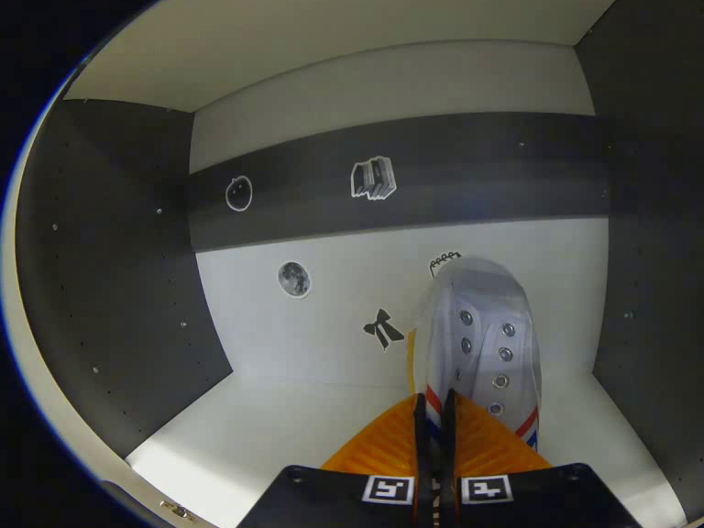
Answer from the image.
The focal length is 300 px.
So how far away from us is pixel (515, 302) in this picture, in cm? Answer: around 15.5cm
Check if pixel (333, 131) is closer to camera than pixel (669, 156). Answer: no
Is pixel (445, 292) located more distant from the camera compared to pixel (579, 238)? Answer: no
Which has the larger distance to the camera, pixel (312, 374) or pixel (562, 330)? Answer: pixel (312, 374)
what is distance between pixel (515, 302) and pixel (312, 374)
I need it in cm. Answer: around 28.3cm
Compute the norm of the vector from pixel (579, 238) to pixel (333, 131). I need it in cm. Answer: around 27.9cm
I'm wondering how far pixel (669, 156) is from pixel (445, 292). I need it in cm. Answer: around 18.8cm
